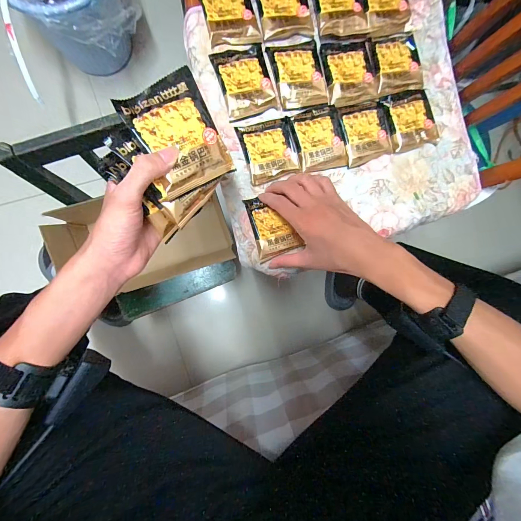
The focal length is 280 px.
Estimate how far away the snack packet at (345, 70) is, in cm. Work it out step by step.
Endpoints: (341, 42), (353, 105)
Physical span ≈ 9.6 cm
Apparent span = √((353 - 341)² + (105 - 42)²) = 64 px
Depth = focal length · physical span / apparent span = 280 · 9.6 / 64 = 42.0 cm
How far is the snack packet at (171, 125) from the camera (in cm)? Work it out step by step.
Endpoints: (151, 85), (200, 186)
Physical span ≈ 10.4 cm
Apparent span = √((200 - 151)² + (186 - 85)²) = 112 px
Depth = focal length · physical span / apparent span = 280 · 10.4 / 112 = 26.0 cm
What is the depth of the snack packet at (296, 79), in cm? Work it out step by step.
Endpoints: (290, 45), (306, 108)
Physical span ≈ 9.4 cm
Apparent span = √((306 - 290)² + (108 - 45)²) = 65 px
Depth = focal length · physical span / apparent span = 280 · 9.4 / 65 = 40.5 cm
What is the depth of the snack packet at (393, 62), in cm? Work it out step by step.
Endpoints: (391, 37), (402, 91)
Physical span ≈ 8.6 cm
Apparent span = √((402 - 391)² + (91 - 37)²) = 55 px
Depth = focal length · physical span / apparent span = 280 · 8.6 / 55 = 43.8 cm
